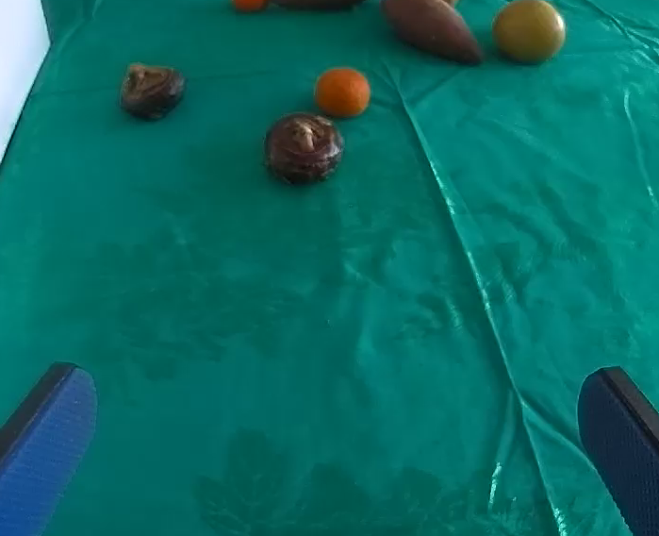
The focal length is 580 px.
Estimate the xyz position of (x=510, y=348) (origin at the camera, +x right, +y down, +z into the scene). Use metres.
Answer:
(0.077, 0.036, 0.241)

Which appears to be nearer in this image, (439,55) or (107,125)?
(107,125)

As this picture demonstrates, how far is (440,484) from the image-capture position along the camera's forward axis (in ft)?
0.665

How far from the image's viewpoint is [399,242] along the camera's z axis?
0.919ft

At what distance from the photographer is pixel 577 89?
0.375 metres

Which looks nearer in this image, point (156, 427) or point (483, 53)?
point (156, 427)

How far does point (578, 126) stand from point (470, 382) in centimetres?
20.7

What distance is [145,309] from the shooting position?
252 millimetres

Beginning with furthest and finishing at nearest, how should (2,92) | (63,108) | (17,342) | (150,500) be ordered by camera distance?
(63,108), (2,92), (17,342), (150,500)

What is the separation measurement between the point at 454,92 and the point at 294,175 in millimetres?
139

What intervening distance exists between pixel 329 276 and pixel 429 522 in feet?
0.390

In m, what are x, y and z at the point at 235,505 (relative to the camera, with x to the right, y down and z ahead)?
(-0.034, 0.086, 0.197)

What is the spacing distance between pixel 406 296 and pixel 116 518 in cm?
15.4

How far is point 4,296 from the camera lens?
0.827ft

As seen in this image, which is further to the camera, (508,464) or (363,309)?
(363,309)

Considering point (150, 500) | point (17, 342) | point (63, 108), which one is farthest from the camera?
point (63, 108)

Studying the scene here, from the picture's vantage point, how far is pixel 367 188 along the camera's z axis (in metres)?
0.305

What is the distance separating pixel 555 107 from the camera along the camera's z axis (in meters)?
0.360

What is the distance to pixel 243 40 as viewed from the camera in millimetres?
408

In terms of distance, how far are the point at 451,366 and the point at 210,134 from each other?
7.67 inches

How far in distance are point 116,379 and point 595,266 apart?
0.229m

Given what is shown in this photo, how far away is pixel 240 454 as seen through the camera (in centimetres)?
21.0

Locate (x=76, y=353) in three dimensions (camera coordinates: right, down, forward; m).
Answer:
(-0.109, 0.039, 0.236)
